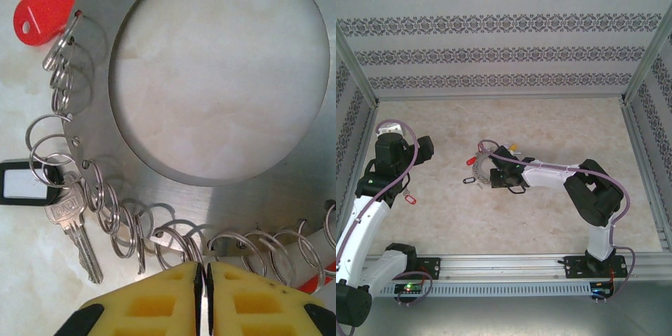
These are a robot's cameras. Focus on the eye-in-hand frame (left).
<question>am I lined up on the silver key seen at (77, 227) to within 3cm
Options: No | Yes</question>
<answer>No</answer>
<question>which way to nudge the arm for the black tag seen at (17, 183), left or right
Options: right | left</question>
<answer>left</answer>
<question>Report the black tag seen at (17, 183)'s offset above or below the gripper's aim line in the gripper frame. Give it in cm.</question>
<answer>Up by 0.6cm.</answer>
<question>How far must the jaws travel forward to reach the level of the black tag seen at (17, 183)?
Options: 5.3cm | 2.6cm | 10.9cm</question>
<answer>5.3cm</answer>
